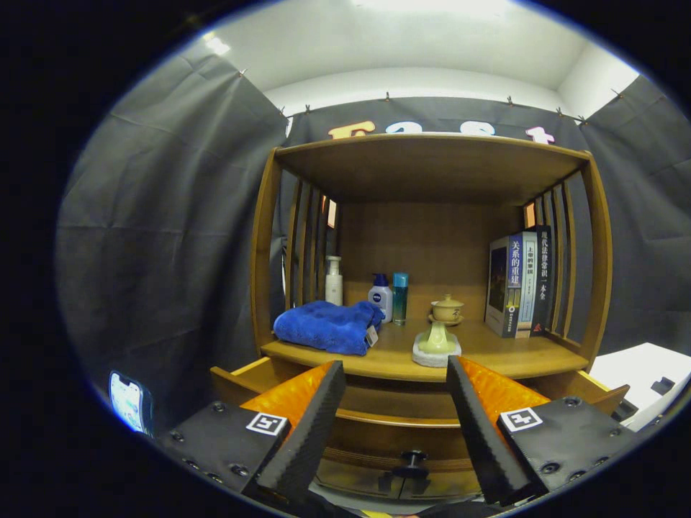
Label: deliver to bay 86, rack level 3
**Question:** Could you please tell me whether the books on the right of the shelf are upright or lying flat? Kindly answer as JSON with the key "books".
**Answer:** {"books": "upright"}

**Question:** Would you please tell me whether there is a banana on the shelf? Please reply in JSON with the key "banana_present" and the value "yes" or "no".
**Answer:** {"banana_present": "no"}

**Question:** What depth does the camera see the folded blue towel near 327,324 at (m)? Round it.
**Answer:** Maybe 0.35 m.

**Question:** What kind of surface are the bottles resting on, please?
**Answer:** A wooden shelf

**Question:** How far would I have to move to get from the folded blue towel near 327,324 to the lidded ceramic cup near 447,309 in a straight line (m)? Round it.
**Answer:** That's roughly 0.24 m.

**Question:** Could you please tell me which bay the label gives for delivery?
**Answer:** Bay 86

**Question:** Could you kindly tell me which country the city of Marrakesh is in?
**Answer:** Marrakesh is in Morocco.

